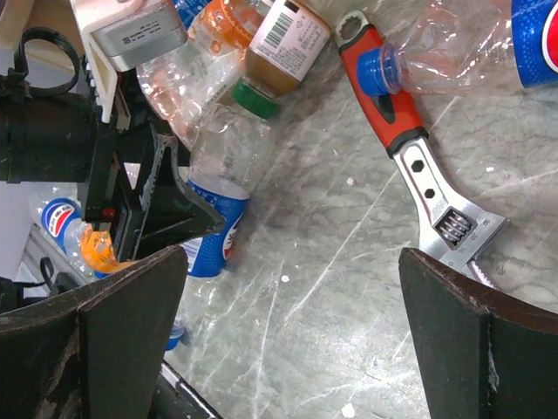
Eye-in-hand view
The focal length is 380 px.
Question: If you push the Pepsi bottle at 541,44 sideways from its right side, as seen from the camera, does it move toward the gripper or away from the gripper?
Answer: toward the gripper

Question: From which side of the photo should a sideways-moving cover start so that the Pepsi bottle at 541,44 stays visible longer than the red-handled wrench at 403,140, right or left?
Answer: left

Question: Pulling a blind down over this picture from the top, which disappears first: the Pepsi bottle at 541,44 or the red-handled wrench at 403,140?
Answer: the Pepsi bottle

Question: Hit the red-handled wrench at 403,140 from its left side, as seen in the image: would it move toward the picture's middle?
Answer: no

